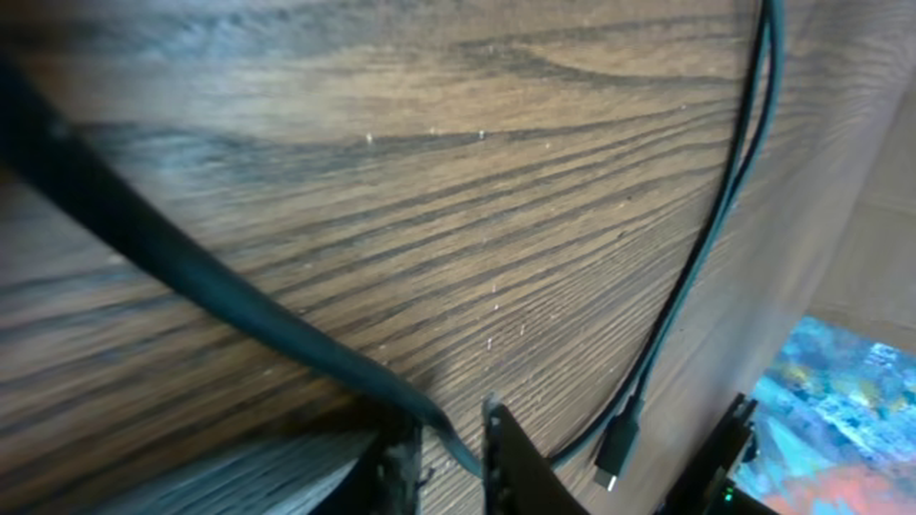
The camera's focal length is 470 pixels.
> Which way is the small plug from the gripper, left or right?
Right.
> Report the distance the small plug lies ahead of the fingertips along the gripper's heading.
Roughly 7.7 cm.
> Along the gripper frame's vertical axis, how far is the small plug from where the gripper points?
Down by 8.4 cm.
